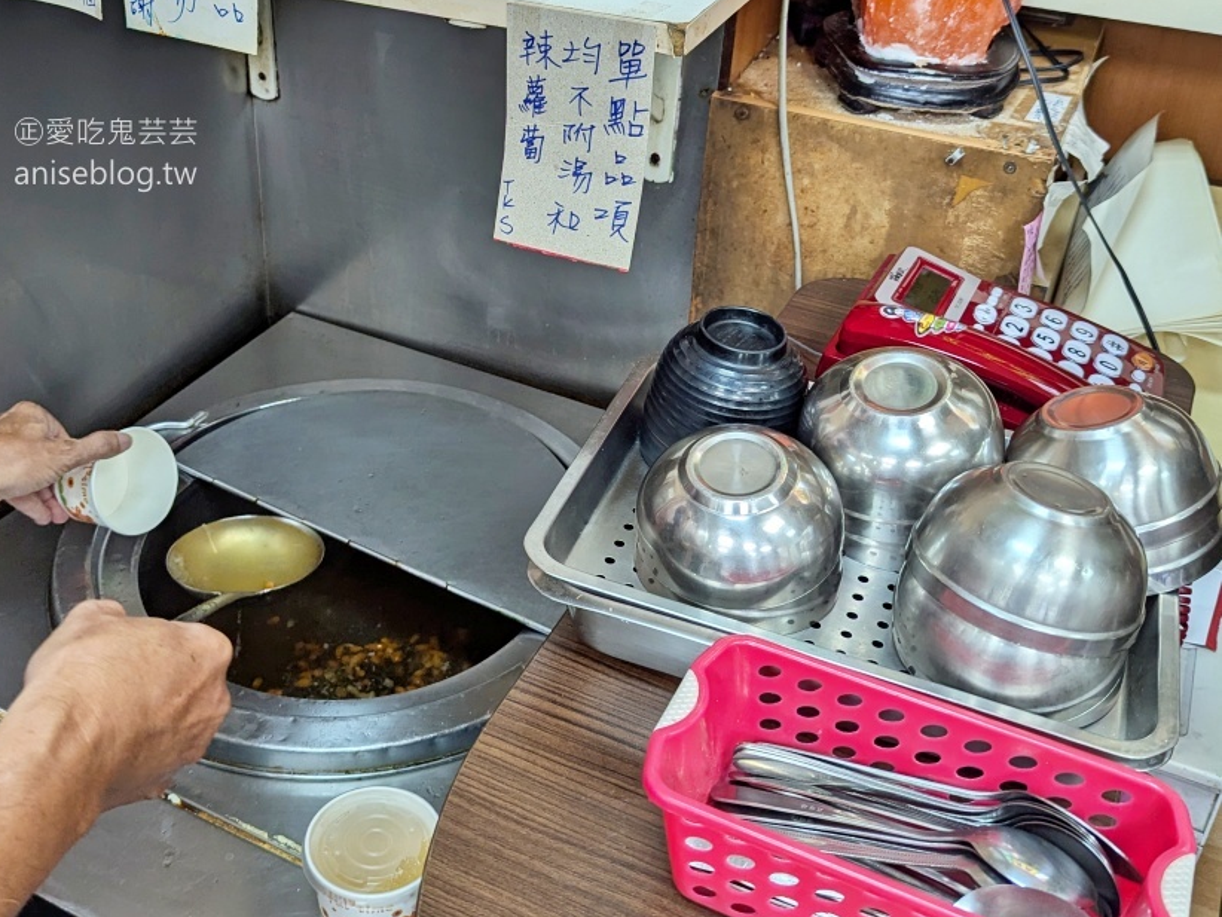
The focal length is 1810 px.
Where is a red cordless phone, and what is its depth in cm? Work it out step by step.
Pixel: (989, 333)
Endpoints: (858, 300), (1164, 381)
Span in pixels = √((1164 - 858)² + (381 - 300)²) = 317 px
Physical span ≈ 18.5 cm
Distance from the camera = focal length · physical span / span in pixels = 1810 · 18.5 / 317 = 105.6 cm
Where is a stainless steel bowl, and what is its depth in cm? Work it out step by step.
Pixel: (1023, 590)
Endpoints: (931, 504), (1118, 682)
Span in pixels = √((1118 - 931)² + (682 - 504)²) = 258 px
Physical span ≈ 12.0 cm
Distance from the camera = focal length · physical span / span in pixels = 1810 · 12.0 / 258 = 84.2 cm
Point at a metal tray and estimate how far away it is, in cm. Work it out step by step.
Pixel: (849, 627)
Endpoints: (532, 525), (1179, 726)
Span in pixels = √((1179 - 532)² + (726 - 525)²) = 678 px
Physical span ≈ 34.0 cm
Distance from the camera = focal length · physical span / span in pixels = 1810 · 34.0 / 678 = 90.8 cm
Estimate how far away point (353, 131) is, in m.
1.419
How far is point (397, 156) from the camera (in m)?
1.409
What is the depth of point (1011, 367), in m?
1.029
